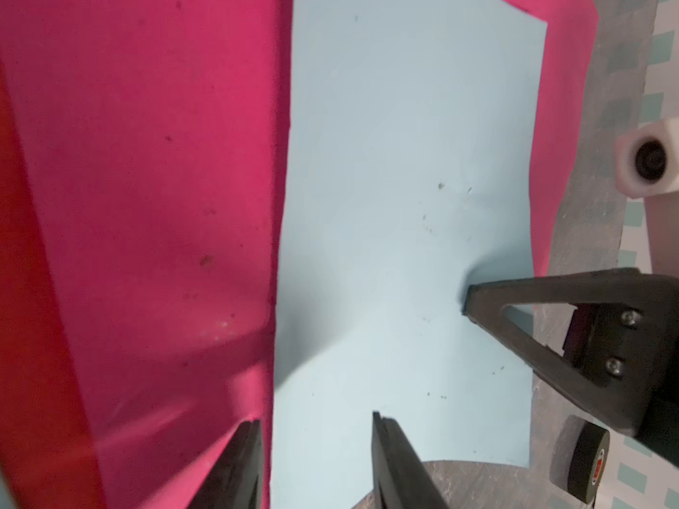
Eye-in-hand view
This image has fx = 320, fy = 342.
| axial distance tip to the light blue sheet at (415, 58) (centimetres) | 7.2 |
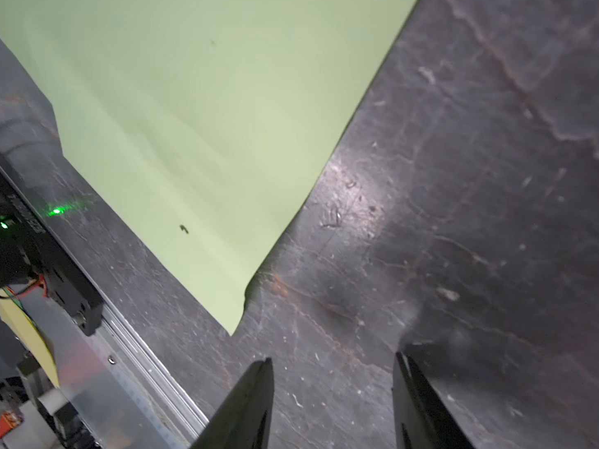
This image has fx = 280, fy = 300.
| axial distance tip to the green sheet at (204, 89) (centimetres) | 4.4 |
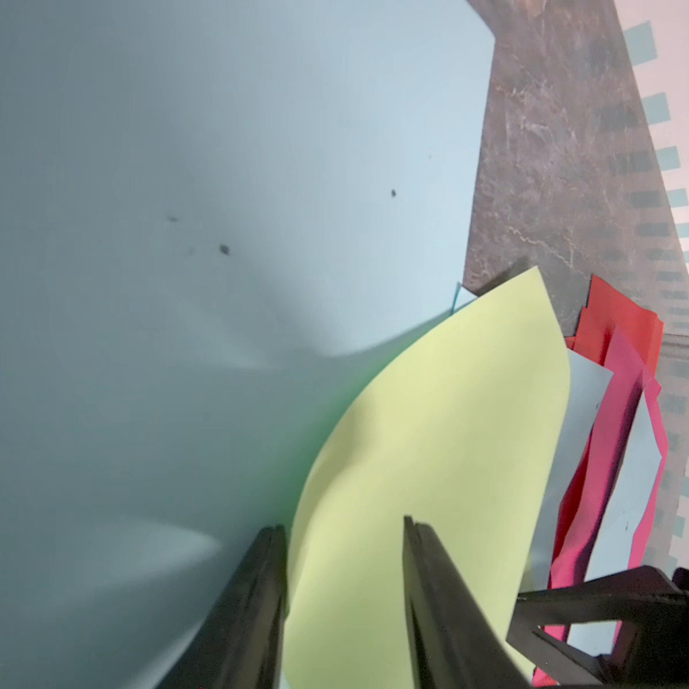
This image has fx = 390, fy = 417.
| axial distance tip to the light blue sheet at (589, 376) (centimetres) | 12.9 |
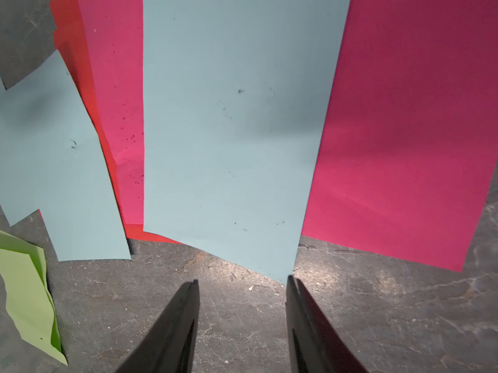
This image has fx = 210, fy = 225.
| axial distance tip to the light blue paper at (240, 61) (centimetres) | 11.0 |
